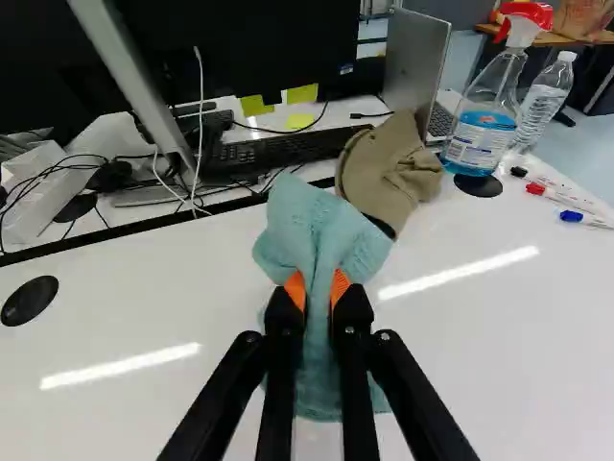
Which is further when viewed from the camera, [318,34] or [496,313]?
[318,34]

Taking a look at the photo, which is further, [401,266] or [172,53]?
[172,53]

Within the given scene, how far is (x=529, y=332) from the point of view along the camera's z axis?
279 mm

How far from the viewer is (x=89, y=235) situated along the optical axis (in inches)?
16.95

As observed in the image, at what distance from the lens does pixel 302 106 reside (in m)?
0.740

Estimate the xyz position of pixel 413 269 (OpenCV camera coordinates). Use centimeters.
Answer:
(14.9, 4.6, 34.7)

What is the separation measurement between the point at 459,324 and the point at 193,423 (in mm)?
312

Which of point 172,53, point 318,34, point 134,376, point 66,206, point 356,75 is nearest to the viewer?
point 134,376

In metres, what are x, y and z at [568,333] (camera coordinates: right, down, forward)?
(0.315, 0.119, 0.274)

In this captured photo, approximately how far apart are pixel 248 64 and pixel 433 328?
53.7 cm

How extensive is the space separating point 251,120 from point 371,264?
26.98 inches

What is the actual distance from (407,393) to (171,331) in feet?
1.047

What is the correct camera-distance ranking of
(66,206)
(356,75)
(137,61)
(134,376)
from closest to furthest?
1. (134,376)
2. (137,61)
3. (66,206)
4. (356,75)

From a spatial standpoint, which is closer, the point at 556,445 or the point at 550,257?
the point at 556,445

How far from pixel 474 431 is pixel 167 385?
1.104 feet

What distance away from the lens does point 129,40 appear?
317 millimetres

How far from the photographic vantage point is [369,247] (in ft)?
0.571

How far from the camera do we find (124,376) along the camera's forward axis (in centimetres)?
27.3

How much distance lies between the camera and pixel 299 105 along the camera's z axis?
0.746 metres

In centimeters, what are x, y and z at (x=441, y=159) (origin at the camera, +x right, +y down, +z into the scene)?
(27.0, -16.9, 48.9)

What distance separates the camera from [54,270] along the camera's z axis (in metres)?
0.381

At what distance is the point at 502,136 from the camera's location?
40.2 cm

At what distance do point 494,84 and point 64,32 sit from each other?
66.1cm
